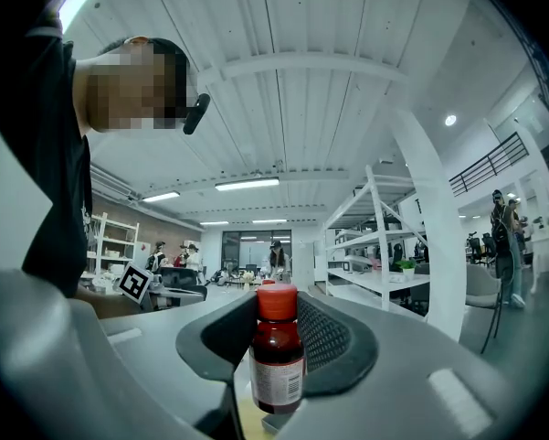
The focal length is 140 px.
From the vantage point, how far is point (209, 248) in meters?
5.128

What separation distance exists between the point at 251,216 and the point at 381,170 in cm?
588.0

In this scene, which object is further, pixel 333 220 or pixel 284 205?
pixel 284 205

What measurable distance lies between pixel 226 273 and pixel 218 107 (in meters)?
5.243

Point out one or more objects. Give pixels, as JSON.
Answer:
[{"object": "small bottle", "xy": [277, 357]}]

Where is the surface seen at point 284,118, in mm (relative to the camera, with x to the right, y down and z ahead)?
(117, -1266, 1494)

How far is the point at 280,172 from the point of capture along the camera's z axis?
2.631 meters

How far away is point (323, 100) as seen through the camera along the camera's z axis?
1.212 meters

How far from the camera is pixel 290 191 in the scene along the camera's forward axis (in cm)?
341.4

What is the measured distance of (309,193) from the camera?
138.07 inches

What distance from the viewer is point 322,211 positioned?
4.272 m

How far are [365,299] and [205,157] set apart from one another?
3.367 meters

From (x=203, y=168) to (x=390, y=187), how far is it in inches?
113.81

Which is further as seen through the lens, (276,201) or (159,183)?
(276,201)

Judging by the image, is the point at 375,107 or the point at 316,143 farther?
the point at 316,143

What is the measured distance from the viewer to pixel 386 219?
5.182m

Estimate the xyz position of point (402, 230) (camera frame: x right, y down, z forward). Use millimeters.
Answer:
(1042, 88, 874)

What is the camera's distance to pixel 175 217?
14.875 ft
